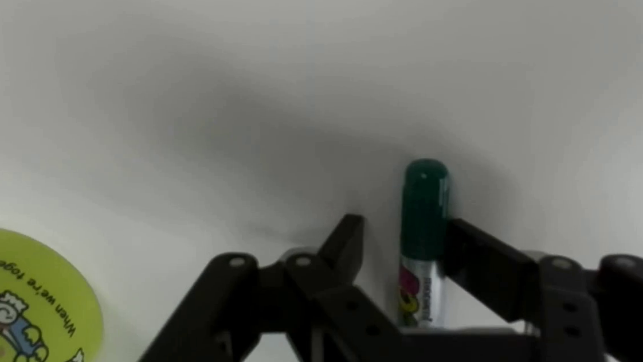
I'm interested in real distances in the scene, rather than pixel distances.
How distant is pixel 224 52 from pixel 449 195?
0.096 m

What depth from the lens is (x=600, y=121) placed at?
0.144 m

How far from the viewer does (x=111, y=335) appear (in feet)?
0.619

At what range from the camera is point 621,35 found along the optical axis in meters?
0.134

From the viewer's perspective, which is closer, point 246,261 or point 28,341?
point 246,261

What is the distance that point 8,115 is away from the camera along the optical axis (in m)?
0.155

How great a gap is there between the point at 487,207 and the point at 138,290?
147 millimetres

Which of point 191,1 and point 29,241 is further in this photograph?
point 29,241

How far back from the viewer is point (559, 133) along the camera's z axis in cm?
14.6

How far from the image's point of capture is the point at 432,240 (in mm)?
148

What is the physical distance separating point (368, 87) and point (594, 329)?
0.312 feet

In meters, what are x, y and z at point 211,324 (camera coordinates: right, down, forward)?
(-0.025, 0.033, 0.096)

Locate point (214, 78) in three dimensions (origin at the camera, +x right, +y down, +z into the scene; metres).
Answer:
(-0.037, -0.035, 0.146)

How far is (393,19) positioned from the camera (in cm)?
13.7

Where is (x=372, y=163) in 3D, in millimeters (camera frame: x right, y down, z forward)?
(19, -7, 154)

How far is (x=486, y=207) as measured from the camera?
0.518ft

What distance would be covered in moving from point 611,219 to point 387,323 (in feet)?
0.387

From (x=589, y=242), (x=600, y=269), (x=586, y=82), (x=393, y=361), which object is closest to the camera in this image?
(x=393, y=361)

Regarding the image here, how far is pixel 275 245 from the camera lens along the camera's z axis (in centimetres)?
16.8

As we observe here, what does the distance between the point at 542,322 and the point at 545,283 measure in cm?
2.2

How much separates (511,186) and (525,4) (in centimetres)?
6.2

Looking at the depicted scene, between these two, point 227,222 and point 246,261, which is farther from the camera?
point 227,222

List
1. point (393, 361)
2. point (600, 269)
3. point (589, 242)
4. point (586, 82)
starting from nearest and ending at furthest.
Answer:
point (393, 361) → point (600, 269) → point (586, 82) → point (589, 242)
